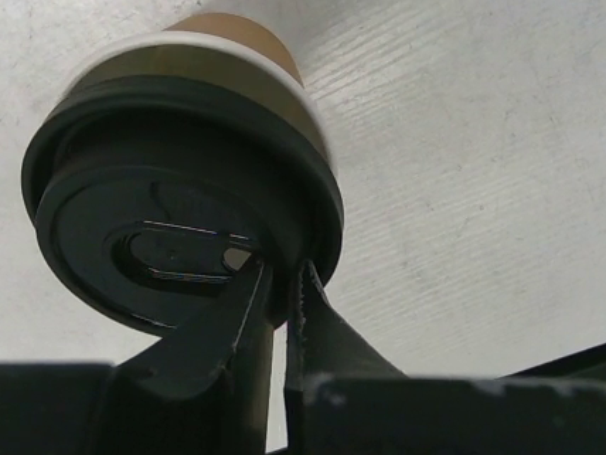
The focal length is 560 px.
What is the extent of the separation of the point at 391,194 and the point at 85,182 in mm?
171

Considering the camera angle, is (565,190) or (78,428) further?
(565,190)

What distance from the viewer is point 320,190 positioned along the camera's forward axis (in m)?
0.14

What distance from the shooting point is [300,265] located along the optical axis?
0.14 metres

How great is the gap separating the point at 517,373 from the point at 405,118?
0.18m

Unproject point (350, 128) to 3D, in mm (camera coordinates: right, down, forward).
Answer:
(22, -46, 254)

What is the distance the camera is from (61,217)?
143 mm

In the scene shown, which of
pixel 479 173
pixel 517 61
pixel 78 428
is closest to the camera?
pixel 78 428

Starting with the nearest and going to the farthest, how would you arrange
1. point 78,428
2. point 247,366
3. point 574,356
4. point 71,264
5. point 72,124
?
point 78,428, point 247,366, point 72,124, point 71,264, point 574,356

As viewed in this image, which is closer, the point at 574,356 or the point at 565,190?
the point at 565,190

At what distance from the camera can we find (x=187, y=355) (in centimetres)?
8.2

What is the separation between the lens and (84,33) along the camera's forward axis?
23.1 centimetres

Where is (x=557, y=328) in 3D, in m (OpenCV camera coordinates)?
(0.146, 0.058, 0.321)

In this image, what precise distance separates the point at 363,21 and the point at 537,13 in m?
0.07

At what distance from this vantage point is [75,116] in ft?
0.43

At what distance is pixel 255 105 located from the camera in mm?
133

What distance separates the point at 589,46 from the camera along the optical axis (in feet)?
0.76

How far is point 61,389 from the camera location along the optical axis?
33 millimetres

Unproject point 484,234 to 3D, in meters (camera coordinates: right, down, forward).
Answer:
(0.093, 0.003, 0.286)

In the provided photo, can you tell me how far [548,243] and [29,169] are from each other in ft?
0.81

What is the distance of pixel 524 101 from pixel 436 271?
0.10 metres

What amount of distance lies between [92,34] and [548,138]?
209 mm

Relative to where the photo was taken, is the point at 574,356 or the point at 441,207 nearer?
the point at 441,207
